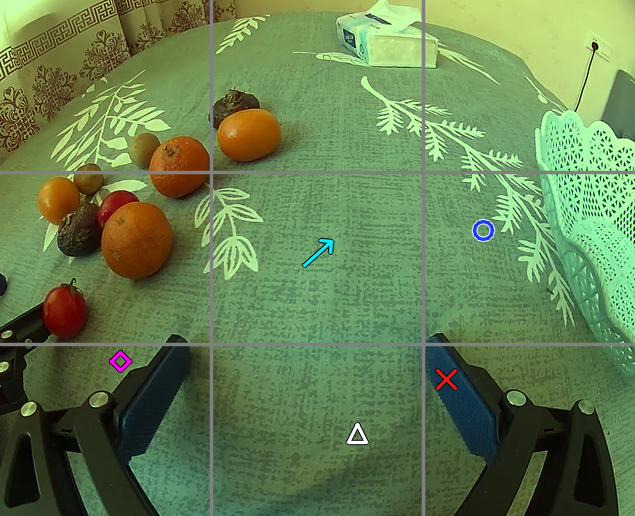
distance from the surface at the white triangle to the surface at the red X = 0.036 m
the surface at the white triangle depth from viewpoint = 0.089 m
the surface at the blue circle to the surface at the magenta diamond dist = 0.196 m
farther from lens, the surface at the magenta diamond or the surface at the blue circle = the surface at the blue circle
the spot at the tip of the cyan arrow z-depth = 0.141 m
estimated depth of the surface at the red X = 0.085 m
